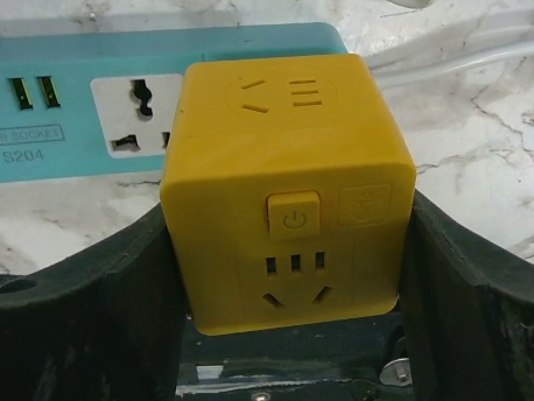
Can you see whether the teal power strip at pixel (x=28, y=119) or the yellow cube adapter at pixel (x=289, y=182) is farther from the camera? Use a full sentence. From the camera's viewpoint, the farther of the teal power strip at pixel (x=28, y=119) and the yellow cube adapter at pixel (x=289, y=182) is the teal power strip.
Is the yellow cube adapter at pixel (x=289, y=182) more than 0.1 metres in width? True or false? False.
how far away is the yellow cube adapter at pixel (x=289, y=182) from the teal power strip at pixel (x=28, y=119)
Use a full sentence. The 3D distance between the teal power strip at pixel (x=28, y=119) and the yellow cube adapter at pixel (x=289, y=182) comes to 12.1 centimetres.
